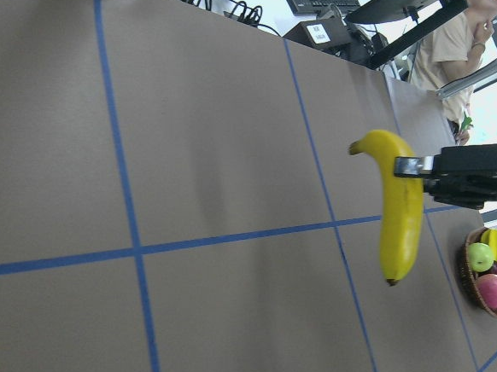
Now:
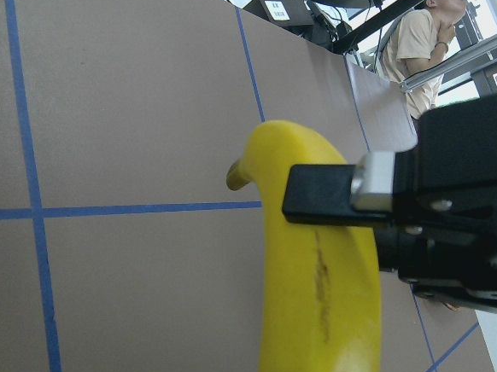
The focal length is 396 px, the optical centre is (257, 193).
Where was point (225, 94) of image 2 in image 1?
[279, 124]
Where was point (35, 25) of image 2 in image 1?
[126, 85]
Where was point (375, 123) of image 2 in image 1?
[414, 134]
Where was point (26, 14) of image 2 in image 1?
[119, 76]
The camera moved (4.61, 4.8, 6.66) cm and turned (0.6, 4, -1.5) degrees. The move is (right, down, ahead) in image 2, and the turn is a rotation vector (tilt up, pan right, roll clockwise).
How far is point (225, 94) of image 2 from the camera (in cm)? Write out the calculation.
Match in image 1: (279, 124)
Lens distortion: small
With the camera's turn undone = (279, 124) rotated by (-0.6, -4, 1.5) degrees = (253, 129)
Parallax in y = 129 - 94 = 35 px
Pixels from centre = 129 - 193 = -64 px
Depth = (focal length × move down - pixels from centre × move ahead) / parallax = (396 × 4.8 - (-64) × 6.66) / 35 = (1900.8 - (-426.24)) / 35 = 2327.04 / 35 = 66.5 cm
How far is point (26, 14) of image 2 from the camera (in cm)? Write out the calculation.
Match in image 1: (119, 76)
Lens distortion: small
With the camera's turn undone = (119, 76) rotated by (-0.6, -4, 1.5) degrees = (91, 73)
Parallax in x = 91 - 26 = 65 px
Pixels from centre = 91 - 257 = -166 px
Depth = (focal length × move right - pixels from centre × move ahead) / parallax = (396 × 4.61 - (-166) × 6.66) / 65 = (1825.56 - (-1105.56)) / 65 = 2931.12 / 65 = 45.1 cm
